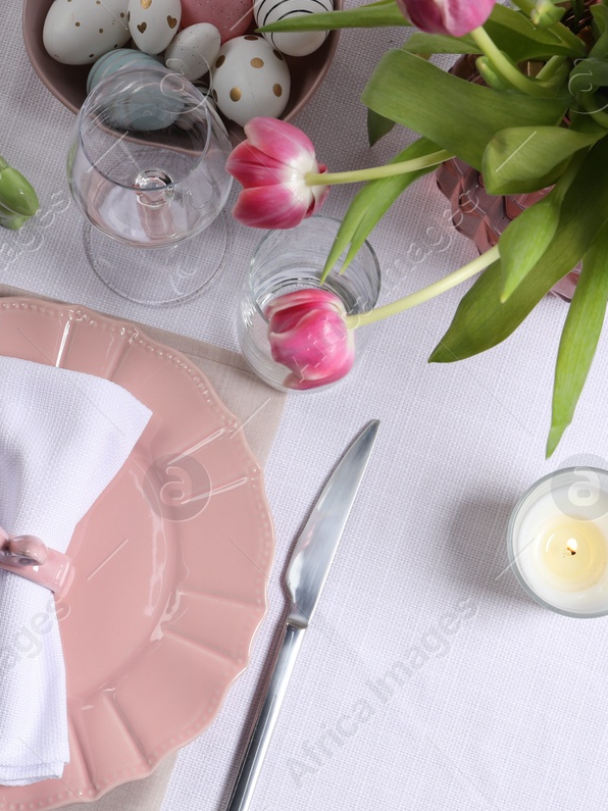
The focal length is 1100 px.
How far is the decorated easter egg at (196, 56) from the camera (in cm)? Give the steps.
Edges: (212, 23), (184, 77)
True size ~ 4.1 cm
Size in pixels = sqrt((212 - 184)**2 + (77 - 23)**2) = 61 px
Distance from the camera = focal length * true size / size in pixels = 1100 * 4.1 / 61 = 73.9 cm
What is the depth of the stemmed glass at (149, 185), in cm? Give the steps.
Edges: (149, 65), (149, 305)
True size ~ 15.9 cm
Size in pixels = 305 - 65 = 240 px
Distance from the camera = focal length * true size / size in pixels = 1100 * 15.9 / 240 = 72.9 cm
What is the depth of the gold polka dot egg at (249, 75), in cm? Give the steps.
Edges: (244, 35), (244, 125)
True size ~ 6.1 cm
Size in pixels = 125 - 35 = 90 px
Distance from the camera = focal length * true size / size in pixels = 1100 * 6.1 / 90 = 74.6 cm
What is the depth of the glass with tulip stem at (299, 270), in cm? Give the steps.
Edges: (245, 358), (372, 246)
True size ~ 12.3 cm
Size in pixels = sqrt((372 - 245)**2 + (358 - 246)**2) = 169 px
Distance from the camera = focal length * true size / size in pixels = 1100 * 12.3 / 169 = 80.1 cm
